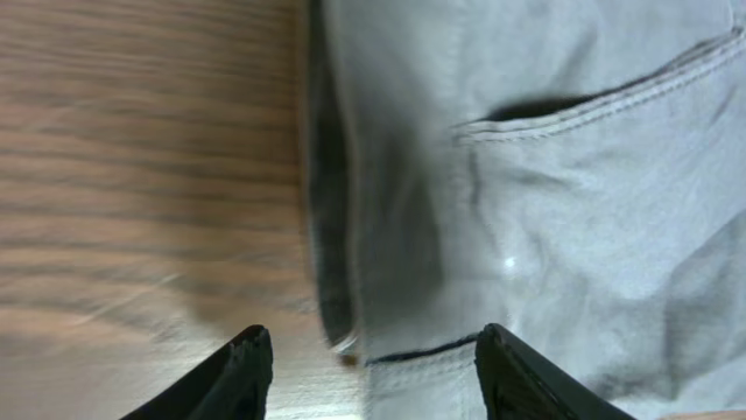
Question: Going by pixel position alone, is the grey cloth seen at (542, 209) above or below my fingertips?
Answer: above

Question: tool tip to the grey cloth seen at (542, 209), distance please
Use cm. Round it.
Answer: 13

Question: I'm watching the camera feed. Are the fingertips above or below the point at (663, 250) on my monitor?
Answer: below

